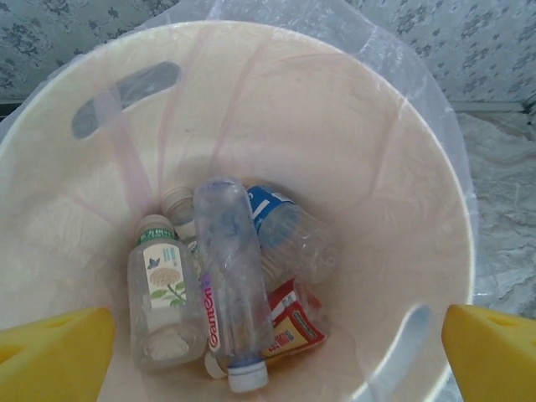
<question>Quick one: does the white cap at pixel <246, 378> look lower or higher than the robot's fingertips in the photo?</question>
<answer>lower</answer>
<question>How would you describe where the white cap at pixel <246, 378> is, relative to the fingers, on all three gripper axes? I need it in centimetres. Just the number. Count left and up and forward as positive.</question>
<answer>(2.3, -16.7, 10.4)</answer>
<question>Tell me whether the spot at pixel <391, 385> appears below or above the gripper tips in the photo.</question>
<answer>below</answer>
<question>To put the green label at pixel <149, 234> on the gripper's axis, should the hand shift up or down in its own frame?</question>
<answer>down</answer>
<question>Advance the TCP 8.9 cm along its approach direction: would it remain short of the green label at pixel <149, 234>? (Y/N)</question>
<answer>Y</answer>
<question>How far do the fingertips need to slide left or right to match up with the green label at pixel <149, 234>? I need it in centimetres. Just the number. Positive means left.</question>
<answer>13.0</answer>
